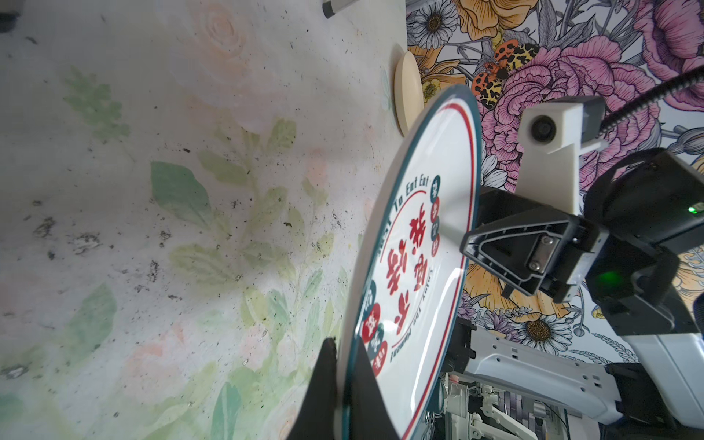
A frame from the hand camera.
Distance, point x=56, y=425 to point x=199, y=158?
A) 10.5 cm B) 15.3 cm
B)

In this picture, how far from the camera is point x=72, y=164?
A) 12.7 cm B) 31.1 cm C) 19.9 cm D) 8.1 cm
A)

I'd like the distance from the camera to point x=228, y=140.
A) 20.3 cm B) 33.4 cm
A)

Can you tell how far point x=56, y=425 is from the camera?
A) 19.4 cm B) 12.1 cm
B)

